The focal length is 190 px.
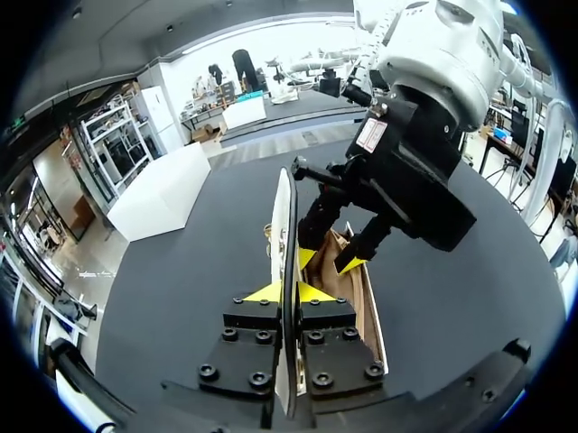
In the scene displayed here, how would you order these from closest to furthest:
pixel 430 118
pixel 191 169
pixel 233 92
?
1. pixel 430 118
2. pixel 191 169
3. pixel 233 92

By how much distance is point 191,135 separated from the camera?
181.70 inches

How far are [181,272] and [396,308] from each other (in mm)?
458

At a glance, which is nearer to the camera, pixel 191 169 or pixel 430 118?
pixel 430 118

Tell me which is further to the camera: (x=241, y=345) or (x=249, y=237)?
(x=249, y=237)

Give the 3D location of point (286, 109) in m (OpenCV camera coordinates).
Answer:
(-0.016, -0.917, 1.482)

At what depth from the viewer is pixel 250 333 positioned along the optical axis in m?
0.069

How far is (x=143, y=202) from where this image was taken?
1.455 ft

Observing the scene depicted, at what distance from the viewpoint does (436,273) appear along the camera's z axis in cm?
26.3

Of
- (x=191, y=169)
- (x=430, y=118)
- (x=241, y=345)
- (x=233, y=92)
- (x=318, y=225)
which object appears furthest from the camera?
(x=233, y=92)

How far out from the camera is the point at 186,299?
33.7 cm

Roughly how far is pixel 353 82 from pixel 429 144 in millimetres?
67

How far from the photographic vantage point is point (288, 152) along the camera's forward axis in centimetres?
74.8

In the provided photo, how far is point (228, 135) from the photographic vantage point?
119.5 centimetres

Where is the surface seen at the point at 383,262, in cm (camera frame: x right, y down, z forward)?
(17.6, 8.7, 31.7)

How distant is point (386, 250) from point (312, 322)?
0.317 metres

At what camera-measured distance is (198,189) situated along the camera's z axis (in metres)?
0.654

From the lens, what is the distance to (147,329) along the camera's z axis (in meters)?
0.284

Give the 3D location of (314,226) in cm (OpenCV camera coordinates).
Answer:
(2.6, 1.2, 18.8)

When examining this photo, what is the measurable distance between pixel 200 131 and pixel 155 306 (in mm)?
5286

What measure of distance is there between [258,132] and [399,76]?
1150mm

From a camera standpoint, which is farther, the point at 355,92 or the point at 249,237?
the point at 249,237

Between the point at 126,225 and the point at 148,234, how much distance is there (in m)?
0.097
